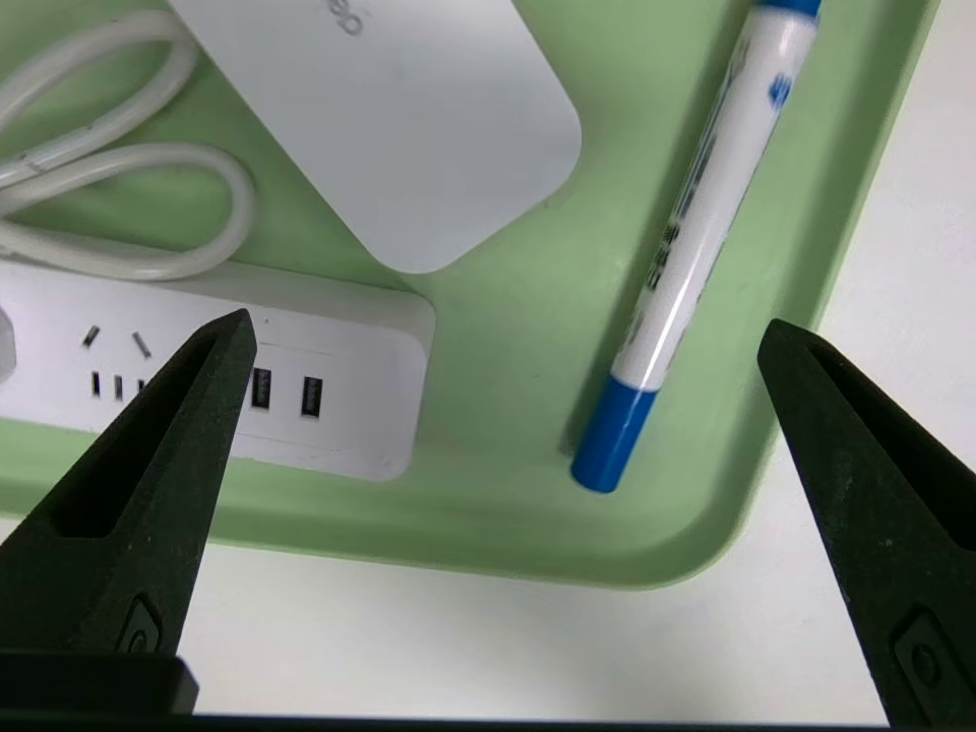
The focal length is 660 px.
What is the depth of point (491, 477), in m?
0.228
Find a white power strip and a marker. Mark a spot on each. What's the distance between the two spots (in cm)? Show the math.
White power strip: at (346, 333), depth ~ 17.3 cm
Marker: at (775, 42), depth ~ 15.4 cm
Offset in the image plane ~ 12.4 cm
Depth offset = 17.3 - 15.4 = 1.9 cm
Straight-line distance = sqrt(offset in the image plane**2 + depth offset**2) = sqrt(12.4**2 + 1.9**2) = 12.5 cm
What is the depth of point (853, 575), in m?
0.088
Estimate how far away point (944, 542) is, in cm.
7.1
